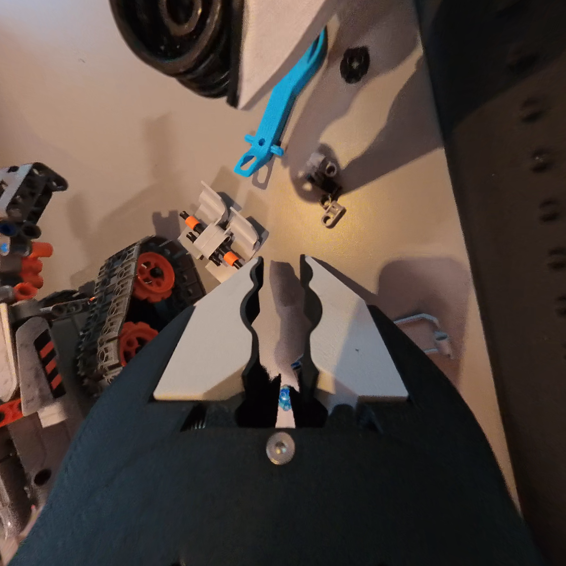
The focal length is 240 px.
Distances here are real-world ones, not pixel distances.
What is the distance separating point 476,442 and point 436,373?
18mm

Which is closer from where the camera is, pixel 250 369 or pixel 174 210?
pixel 250 369

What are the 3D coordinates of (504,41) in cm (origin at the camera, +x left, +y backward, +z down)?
(-9.4, -10.1, -10.3)

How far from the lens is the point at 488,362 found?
13.5cm

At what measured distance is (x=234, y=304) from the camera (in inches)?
3.72

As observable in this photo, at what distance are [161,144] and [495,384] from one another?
27.2cm

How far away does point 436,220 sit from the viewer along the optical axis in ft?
0.438

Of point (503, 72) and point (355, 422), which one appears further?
point (503, 72)

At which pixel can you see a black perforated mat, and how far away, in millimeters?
[505, 275], 114 millimeters

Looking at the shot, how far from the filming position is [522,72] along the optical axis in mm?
101

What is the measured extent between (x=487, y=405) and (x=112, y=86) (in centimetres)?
34.3

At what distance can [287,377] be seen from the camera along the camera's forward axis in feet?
0.579

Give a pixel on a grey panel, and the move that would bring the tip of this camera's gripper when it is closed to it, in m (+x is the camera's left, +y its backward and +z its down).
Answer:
(441,337), offset (-0.081, 0.030, 0.043)

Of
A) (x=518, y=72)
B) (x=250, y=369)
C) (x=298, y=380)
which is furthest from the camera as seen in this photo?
(x=298, y=380)

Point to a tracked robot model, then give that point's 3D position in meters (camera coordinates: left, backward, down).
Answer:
(122, 306), at (0.087, -0.128, 0.013)

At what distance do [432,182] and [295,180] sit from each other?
0.259 ft

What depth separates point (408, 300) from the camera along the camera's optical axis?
14.4cm

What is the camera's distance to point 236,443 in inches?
1.96

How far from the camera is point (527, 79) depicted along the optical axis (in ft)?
0.329

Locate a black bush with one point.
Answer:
[353,64]

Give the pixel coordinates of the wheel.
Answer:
(183, 40)

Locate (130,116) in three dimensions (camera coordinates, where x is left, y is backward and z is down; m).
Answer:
(0.120, -0.187, -0.131)
